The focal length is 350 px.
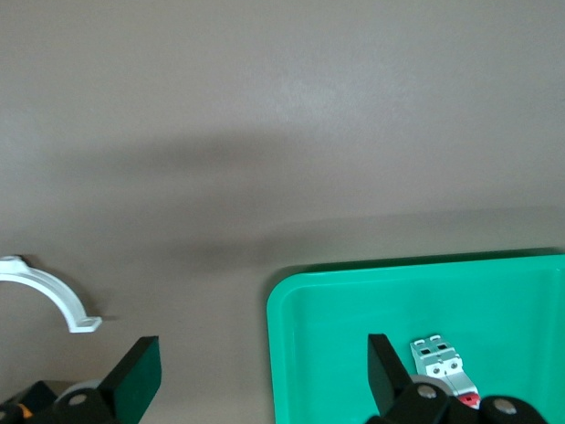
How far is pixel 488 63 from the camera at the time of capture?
0.31 metres

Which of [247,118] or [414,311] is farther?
[414,311]

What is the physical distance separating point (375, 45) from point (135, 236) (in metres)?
0.28

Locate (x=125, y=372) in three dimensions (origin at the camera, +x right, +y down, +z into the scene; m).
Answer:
(-0.053, 0.055, 0.120)

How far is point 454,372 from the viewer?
33.6 centimetres

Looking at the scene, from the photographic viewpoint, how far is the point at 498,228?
0.35 m

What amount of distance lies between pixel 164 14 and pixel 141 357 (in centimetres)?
27.8

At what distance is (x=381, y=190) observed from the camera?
335 mm

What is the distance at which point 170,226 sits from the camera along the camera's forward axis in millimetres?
339

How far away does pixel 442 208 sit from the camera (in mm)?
341

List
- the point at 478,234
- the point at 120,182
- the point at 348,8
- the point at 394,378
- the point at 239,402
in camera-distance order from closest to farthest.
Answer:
1. the point at 394,378
2. the point at 348,8
3. the point at 120,182
4. the point at 478,234
5. the point at 239,402

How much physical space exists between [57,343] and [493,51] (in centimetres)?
50.7

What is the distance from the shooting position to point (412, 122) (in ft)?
1.05

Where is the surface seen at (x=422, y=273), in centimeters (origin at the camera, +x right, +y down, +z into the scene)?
(13.3, 5.9, 33.4)

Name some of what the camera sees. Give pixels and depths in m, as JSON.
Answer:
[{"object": "breaker", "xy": [444, 365], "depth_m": 0.334}]

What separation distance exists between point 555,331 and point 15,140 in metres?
0.57

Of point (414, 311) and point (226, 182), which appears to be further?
point (414, 311)

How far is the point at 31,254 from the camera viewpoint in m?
0.34
